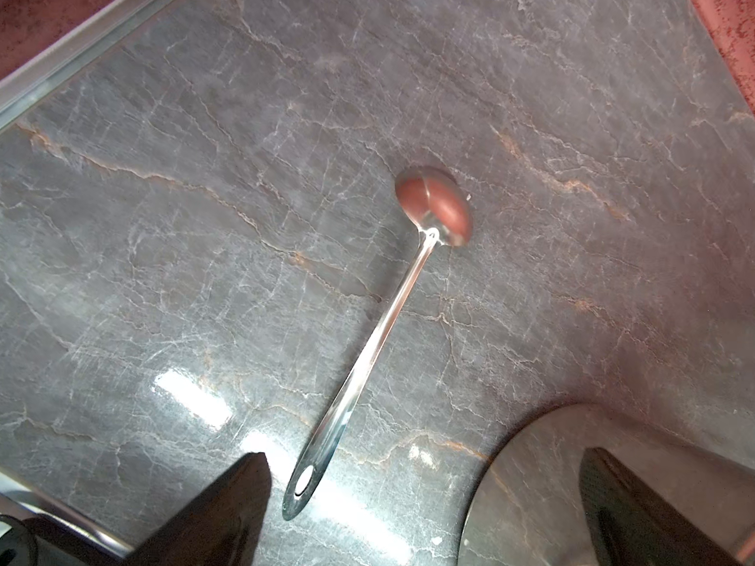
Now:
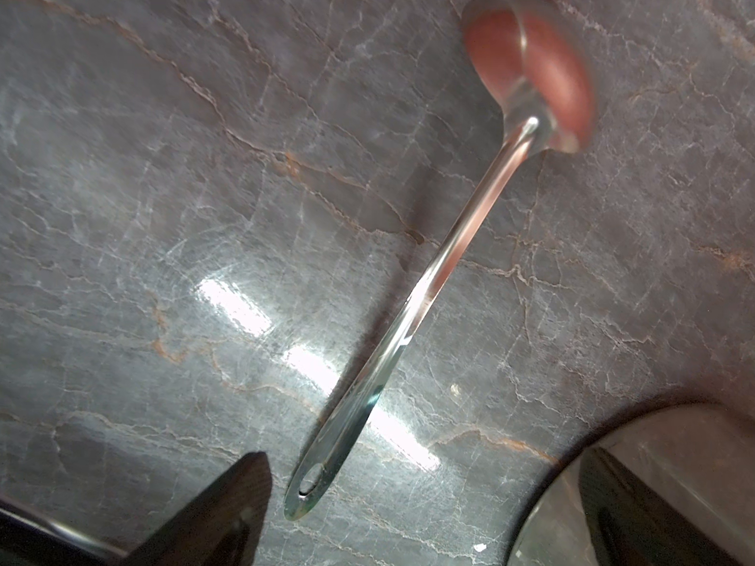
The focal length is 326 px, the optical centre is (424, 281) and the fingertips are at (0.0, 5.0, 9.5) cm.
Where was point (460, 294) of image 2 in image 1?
[407, 333]
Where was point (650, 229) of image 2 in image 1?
[523, 287]
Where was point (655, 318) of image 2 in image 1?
[539, 345]
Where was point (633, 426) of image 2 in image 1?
[538, 425]
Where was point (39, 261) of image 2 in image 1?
[134, 324]
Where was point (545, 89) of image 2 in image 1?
[441, 216]
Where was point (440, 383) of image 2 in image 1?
[397, 398]
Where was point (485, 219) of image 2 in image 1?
[415, 286]
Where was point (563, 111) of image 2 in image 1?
[452, 226]
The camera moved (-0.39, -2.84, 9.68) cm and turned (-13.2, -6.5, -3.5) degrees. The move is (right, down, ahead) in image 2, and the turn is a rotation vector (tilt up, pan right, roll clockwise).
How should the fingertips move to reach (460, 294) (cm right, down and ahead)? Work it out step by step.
Match in image 1: (407, 333)
Lens distortion: small, but non-square pixels can throw off triangulation
Depth by eye ≈ 17.7 cm
Right of the camera = (x - centre x) · depth / focal length = (460 - 424) · 17.7 / 326 = 2.0 cm
Down from the camera = (y - centre y) · depth / focal length = (294 - 281) · 17.7 / 326 = 0.7 cm
Offset = (right, down, depth) - fingertips = (2.0, 0.7, 17.7) - (0.0, 5.0, 9.5) = (2.0, -4.3, 8.2) cm
Between the fingers? no
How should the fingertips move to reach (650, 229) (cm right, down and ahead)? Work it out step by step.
Match in image 1: (523, 287)
Lens distortion: small
With the camera's turn undone = (523, 287) rotated by (13.2, 6.5, 3.5) degrees = (570, 217)
Disparity in x = 570 - 650 = -80 px
Pixels from centre = 570 - 424 = 146 px
Depth = (focal length · move right - pixels from centre · move ahead) / disparity = (326 · (-0.39) - 146 · 9.68) / (-80) = (-127.14 - 1413.28) / (-80) = -1540.42 / (-80) = 19.3 cm
Right of the camera ≈ 13.4 cm
Down from the camera ≈ -2.9 cm
Offset = (right, down, depth) - fingertips = (13.4, -2.9, 19.3) - (0.0, 5.0, 9.5) = (13.4, -7.9, 9.8) cm
Between the fingers? no
